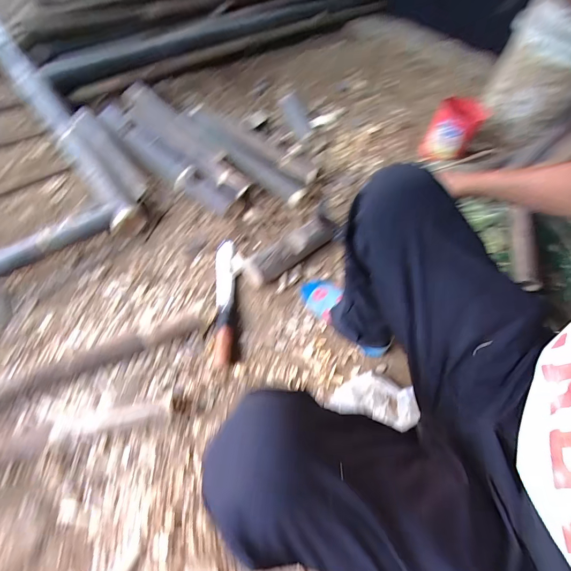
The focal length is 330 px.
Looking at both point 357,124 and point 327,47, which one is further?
point 327,47

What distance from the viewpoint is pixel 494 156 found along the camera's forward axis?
1.11 m

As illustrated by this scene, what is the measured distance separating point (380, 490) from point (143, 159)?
1.07 m

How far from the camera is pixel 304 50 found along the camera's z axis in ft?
5.45

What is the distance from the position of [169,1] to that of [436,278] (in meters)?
1.58

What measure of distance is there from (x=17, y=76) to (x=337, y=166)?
3.875ft

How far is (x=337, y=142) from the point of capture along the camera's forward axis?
3.781 ft

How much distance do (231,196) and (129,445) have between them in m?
0.64

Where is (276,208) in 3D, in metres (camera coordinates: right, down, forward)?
(-0.027, -0.223, 0.944)

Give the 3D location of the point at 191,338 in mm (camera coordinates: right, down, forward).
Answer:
(-210, 119, 730)

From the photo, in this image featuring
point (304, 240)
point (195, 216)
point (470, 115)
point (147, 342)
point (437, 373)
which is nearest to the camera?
point (437, 373)

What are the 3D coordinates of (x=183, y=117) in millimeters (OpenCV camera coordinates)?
(-333, -548, 1065)

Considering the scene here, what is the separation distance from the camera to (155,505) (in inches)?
22.11

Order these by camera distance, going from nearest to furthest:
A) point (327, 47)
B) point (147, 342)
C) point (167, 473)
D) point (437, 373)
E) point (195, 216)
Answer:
1. point (437, 373)
2. point (167, 473)
3. point (147, 342)
4. point (195, 216)
5. point (327, 47)

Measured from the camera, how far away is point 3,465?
22.13 inches

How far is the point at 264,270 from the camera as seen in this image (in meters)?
0.77

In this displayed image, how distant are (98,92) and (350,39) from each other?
1.28 metres

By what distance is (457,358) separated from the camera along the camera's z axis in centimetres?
39.6

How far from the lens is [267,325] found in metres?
0.76

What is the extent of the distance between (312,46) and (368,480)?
195.4 centimetres

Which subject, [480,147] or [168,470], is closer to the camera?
[168,470]

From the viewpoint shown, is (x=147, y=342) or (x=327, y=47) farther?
(x=327, y=47)

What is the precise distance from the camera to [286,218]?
935 mm
